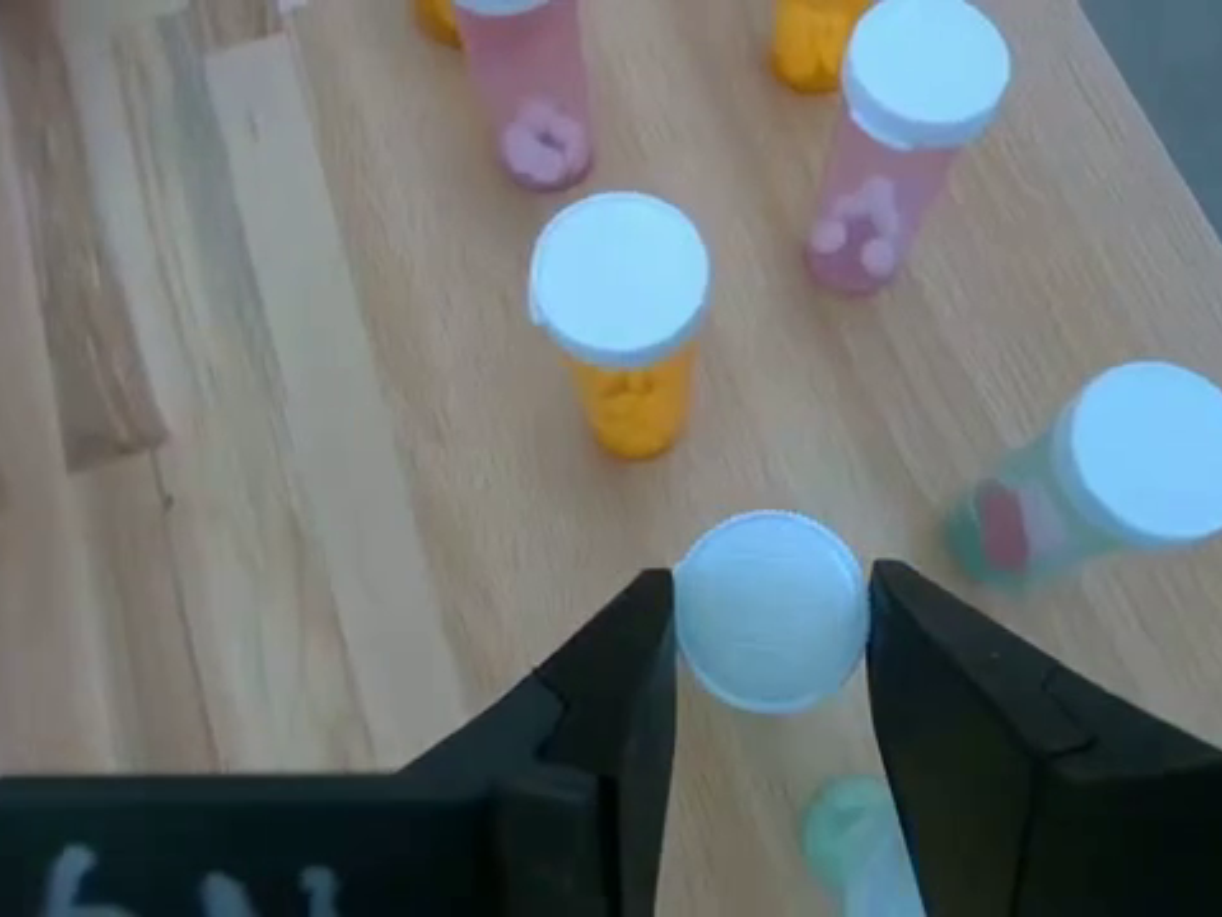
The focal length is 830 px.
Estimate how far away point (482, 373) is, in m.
0.182
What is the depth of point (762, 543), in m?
0.104
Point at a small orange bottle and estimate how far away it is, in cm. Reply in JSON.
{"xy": [619, 255], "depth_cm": 12.1}
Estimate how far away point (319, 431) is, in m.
0.330
